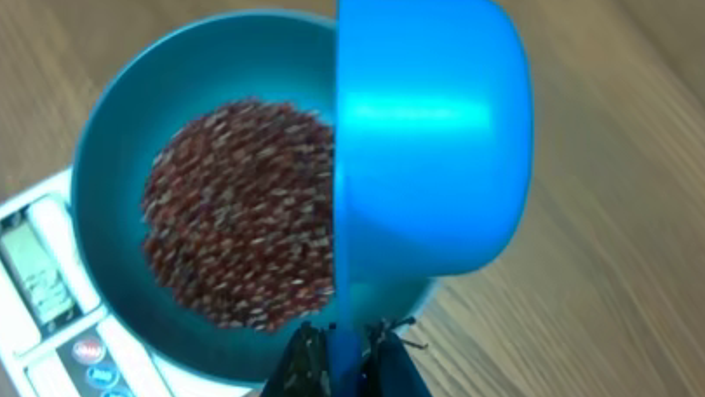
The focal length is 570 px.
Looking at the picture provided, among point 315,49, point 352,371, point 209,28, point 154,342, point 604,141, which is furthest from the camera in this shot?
point 604,141

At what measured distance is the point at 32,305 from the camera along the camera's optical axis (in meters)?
0.298

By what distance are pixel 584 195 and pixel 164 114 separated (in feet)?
0.922

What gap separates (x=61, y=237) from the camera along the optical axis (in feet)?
0.999

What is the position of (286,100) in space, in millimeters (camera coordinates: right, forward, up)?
(-36, 310, 55)

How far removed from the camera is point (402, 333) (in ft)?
1.143

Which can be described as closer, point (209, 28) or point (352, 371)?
point (352, 371)

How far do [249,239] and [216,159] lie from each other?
1.79 inches

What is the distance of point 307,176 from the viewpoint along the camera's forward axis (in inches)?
12.09

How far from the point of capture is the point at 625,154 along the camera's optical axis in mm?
406

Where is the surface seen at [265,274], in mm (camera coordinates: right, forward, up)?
(-44, 292, -38)

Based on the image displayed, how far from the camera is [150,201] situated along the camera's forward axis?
291mm

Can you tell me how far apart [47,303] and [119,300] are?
8.7 cm

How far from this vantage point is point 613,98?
1.357ft

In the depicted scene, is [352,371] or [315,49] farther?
[315,49]

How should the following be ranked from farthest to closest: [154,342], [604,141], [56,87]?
[604,141] → [56,87] → [154,342]

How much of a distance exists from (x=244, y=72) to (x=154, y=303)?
0.123m

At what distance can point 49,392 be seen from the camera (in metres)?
0.293

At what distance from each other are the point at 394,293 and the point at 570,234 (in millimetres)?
179

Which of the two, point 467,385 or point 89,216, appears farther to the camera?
point 467,385

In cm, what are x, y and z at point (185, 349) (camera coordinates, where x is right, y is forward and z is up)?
(-7.1, 24.7, -6.4)

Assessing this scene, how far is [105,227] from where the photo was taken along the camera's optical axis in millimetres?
256

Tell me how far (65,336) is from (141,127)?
116mm
